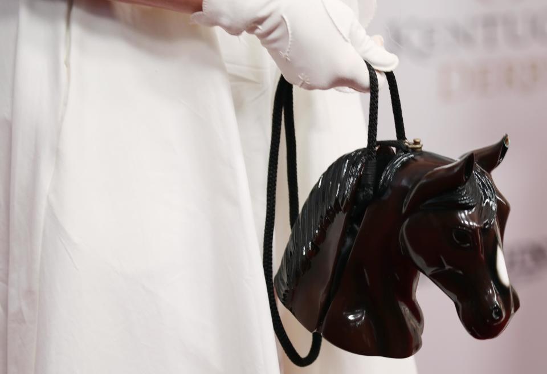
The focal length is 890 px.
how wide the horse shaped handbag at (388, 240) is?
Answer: Approximately 20.3 centimeters.
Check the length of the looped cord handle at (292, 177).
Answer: Maybe 27.8 centimeters.
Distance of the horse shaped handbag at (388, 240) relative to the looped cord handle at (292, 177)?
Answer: roughly 14.0 centimeters
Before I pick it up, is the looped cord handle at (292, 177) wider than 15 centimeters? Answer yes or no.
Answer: no
